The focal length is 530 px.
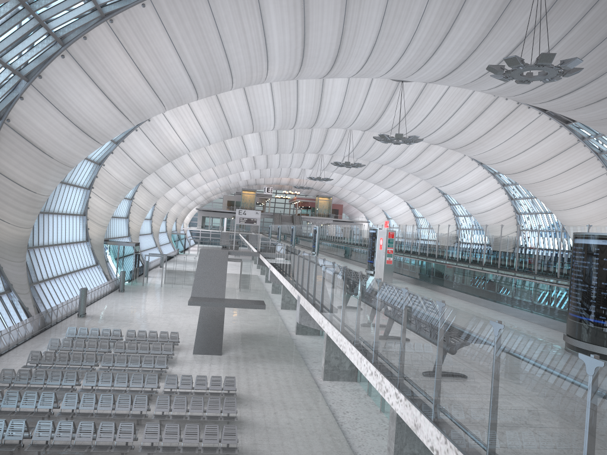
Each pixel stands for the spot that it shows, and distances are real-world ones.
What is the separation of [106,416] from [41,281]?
1944cm

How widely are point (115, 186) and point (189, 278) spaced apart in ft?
38.6

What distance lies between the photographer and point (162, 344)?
2610 cm

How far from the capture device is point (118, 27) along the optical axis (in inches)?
928

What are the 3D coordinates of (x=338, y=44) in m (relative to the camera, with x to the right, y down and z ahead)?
(1.89, -9.86, 28.24)

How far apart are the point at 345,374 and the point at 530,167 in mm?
35552

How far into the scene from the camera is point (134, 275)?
167 feet

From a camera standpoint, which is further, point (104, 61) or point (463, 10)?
point (463, 10)

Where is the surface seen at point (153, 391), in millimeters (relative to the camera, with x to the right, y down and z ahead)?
(-5389, 5878, 18852)

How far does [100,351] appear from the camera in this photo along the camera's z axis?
79.2 feet

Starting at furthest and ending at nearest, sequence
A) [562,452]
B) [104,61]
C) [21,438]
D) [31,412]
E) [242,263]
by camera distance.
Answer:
[242,263] → [104,61] → [31,412] → [21,438] → [562,452]

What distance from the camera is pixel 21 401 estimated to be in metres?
16.3

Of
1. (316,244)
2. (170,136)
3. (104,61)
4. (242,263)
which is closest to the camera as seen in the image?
(104,61)

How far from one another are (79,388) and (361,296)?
16343 millimetres

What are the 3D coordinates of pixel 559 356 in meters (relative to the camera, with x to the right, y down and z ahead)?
(1.43, 0.72, 2.93)

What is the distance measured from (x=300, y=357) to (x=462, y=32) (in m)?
19.1

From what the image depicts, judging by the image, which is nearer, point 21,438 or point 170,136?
point 21,438

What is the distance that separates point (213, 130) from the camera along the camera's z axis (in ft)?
151

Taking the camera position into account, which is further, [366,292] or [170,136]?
[170,136]

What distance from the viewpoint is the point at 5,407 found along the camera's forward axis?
16.2 meters

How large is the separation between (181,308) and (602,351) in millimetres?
35116

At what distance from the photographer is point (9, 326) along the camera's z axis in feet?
86.8

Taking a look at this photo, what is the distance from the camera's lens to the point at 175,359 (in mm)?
24953
